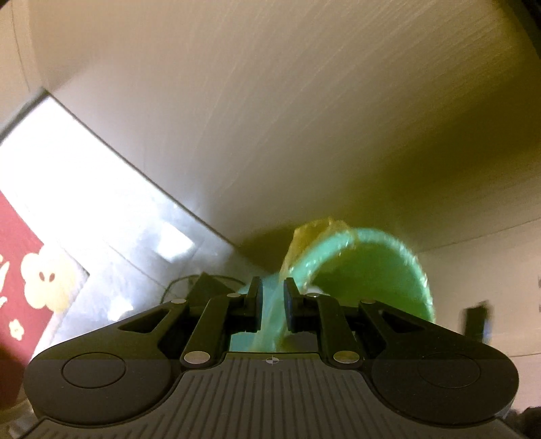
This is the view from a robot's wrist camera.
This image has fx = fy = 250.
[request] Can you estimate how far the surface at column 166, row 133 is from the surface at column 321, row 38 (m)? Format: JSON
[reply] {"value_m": 0.274}
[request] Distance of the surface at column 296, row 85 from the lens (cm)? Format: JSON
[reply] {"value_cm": 20.0}
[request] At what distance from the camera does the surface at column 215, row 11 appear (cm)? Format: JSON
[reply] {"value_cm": 15.6}
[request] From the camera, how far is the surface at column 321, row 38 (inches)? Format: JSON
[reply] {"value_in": 5.9}
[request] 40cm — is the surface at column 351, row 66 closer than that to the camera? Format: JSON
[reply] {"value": true}
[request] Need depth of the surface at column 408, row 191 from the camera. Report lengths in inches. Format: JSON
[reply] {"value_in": 9.4}
